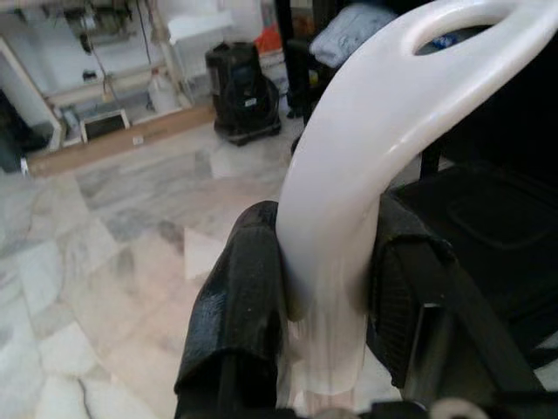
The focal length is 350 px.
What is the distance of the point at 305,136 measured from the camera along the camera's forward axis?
0.067m

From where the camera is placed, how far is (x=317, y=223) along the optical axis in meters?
0.064

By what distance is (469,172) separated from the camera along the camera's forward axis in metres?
0.881

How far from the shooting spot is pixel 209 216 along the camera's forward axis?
3.963 feet

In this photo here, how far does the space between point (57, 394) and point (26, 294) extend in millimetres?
384

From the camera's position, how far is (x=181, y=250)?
3.601 feet

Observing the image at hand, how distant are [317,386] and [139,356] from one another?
0.882m

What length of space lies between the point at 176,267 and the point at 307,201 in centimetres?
104.3

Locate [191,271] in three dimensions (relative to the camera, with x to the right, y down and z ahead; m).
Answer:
(-0.264, 0.191, 1.020)

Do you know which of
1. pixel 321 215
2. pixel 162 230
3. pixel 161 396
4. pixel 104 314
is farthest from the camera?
pixel 162 230

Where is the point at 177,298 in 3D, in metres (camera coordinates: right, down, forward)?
(-0.284, 0.254, 0.950)

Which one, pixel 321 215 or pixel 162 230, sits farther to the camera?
pixel 162 230

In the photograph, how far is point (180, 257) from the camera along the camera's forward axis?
3.513 feet

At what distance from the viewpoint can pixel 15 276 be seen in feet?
3.647

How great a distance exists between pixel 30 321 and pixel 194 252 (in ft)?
1.577

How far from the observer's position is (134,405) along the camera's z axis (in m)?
0.762

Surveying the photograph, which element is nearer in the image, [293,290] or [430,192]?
[293,290]

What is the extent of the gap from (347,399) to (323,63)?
1.022 m

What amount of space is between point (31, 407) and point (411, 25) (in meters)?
1.060

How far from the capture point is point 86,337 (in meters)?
0.898

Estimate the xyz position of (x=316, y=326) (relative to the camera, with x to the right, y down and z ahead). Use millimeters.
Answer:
(8, 27, 78)

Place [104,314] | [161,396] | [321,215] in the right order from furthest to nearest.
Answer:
1. [104,314]
2. [161,396]
3. [321,215]

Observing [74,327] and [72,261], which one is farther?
[72,261]
